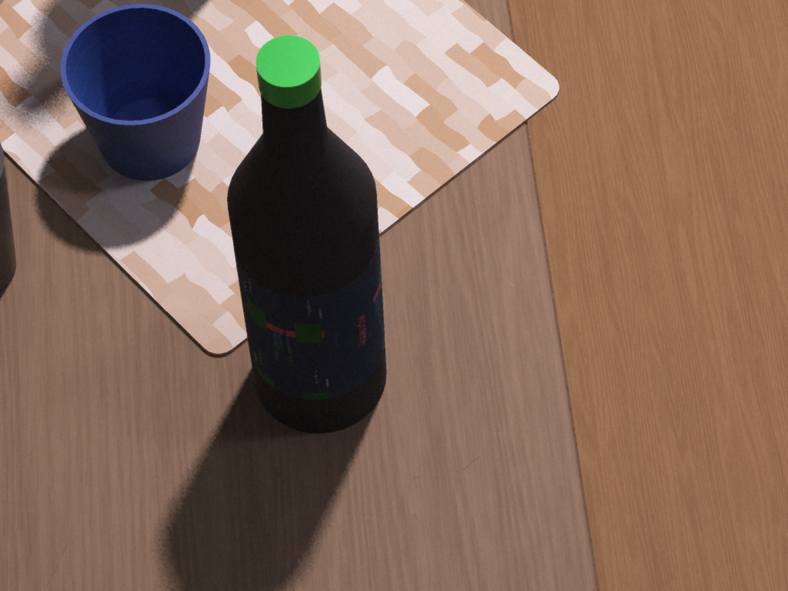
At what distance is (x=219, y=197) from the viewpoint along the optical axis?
143.9 cm

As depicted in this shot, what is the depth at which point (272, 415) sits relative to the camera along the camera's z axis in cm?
136.3

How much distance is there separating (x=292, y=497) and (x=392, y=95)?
0.910 ft

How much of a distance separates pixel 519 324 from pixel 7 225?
0.30m

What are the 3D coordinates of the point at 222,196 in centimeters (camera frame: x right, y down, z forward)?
(-10.2, -5.9, 143.9)

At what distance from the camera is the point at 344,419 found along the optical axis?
1349 millimetres

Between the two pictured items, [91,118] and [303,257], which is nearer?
[303,257]

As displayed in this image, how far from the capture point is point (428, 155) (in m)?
1.45

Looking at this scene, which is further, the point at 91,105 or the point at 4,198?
the point at 91,105

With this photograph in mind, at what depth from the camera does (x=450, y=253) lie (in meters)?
1.42

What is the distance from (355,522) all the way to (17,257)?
0.877 feet

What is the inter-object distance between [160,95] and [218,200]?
0.269ft

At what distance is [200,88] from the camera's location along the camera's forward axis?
1.39 metres

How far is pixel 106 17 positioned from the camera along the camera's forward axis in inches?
55.73

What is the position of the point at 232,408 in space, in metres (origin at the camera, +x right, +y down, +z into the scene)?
(-0.092, 0.064, 1.368)

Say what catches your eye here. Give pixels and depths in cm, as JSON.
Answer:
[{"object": "bottle", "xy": [307, 254], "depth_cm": 119.7}]

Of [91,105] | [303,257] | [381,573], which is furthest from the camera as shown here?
[91,105]

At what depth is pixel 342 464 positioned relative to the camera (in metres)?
1.35
